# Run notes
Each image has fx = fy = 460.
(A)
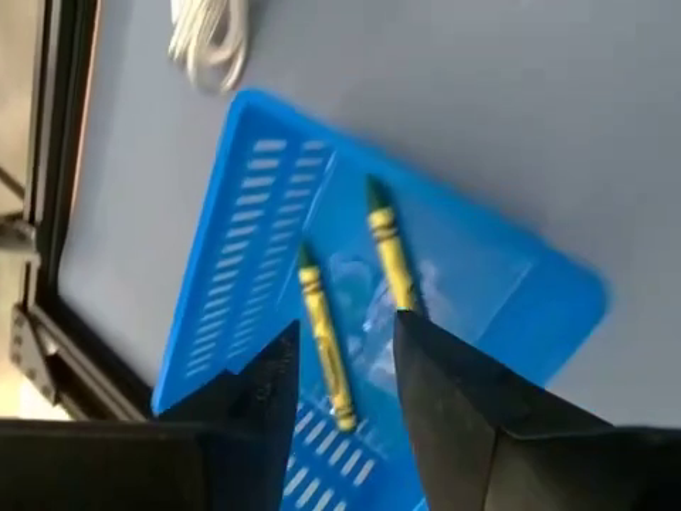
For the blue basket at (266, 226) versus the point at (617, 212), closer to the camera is the point at (617, 212).
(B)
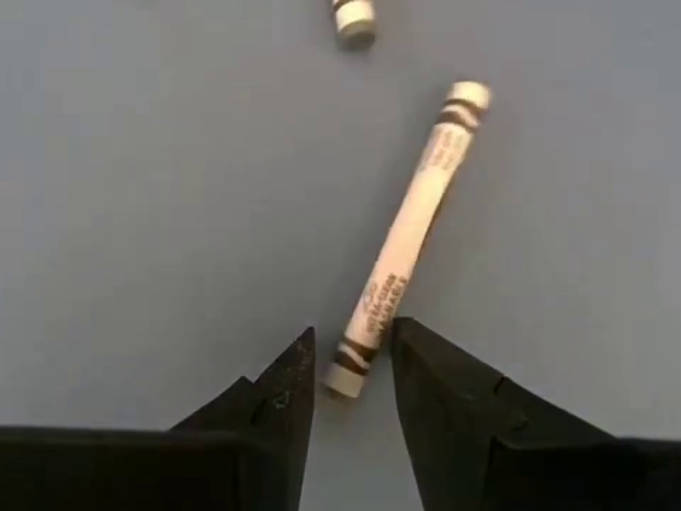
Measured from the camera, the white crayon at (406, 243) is 0.11 metres away.
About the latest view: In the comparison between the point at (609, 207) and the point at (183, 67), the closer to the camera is the point at (183, 67).
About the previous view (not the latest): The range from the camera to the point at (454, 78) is 0.16 metres.
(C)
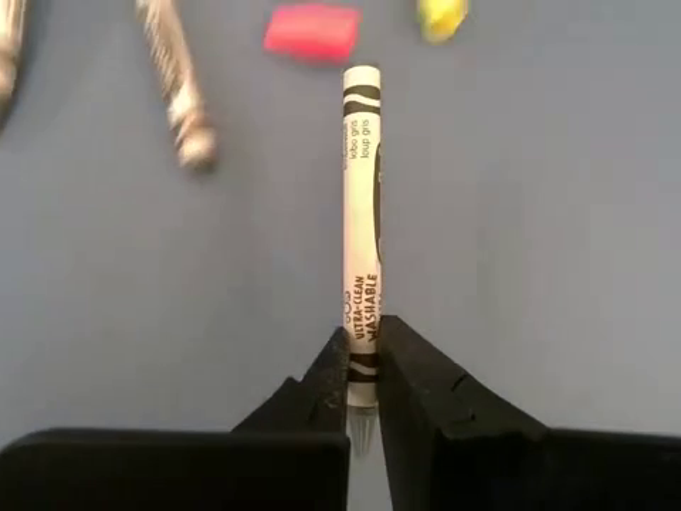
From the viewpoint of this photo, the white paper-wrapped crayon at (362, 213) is 0.10 metres away.
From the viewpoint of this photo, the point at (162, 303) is 0.12 metres away.
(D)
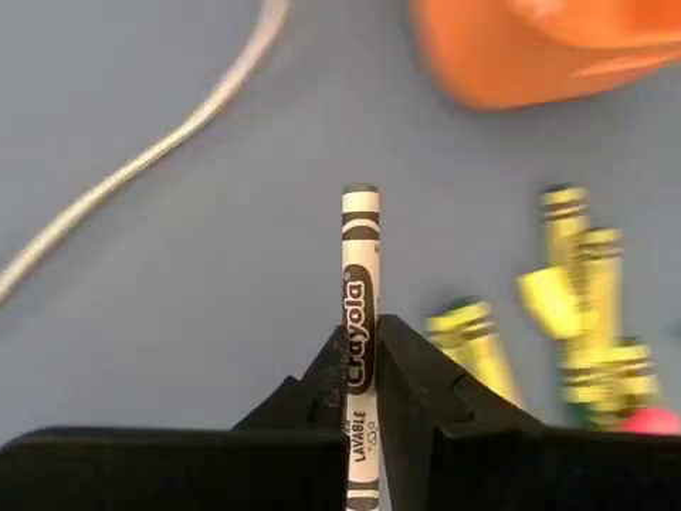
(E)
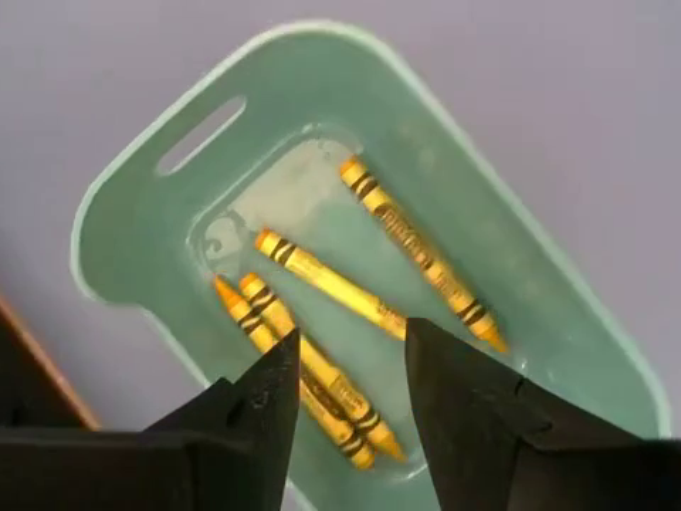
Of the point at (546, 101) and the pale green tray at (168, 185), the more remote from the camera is the point at (546, 101).
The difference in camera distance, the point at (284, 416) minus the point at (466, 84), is -0.10 metres.
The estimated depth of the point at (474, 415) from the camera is 0.07 metres.
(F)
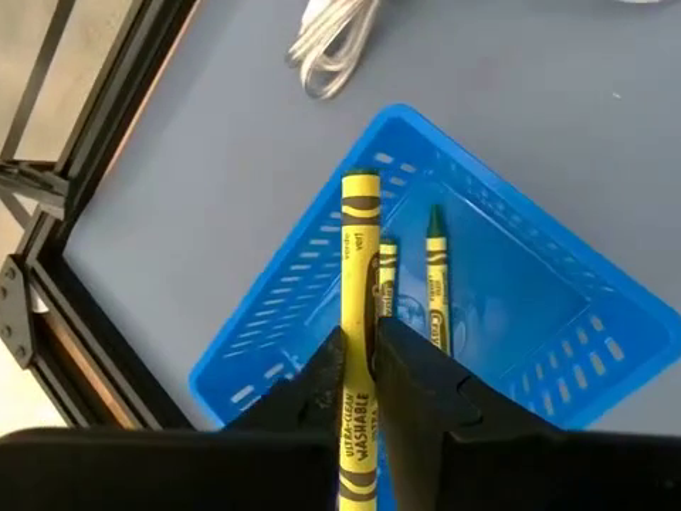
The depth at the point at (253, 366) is 0.22 metres.
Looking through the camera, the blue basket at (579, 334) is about 0.18 metres away.
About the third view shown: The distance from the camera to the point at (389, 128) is 0.14 metres.
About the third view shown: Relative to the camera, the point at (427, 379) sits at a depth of 0.07 metres.
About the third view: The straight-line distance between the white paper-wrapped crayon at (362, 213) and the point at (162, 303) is 0.06 metres.
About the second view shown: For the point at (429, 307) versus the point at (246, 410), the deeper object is the point at (429, 307).
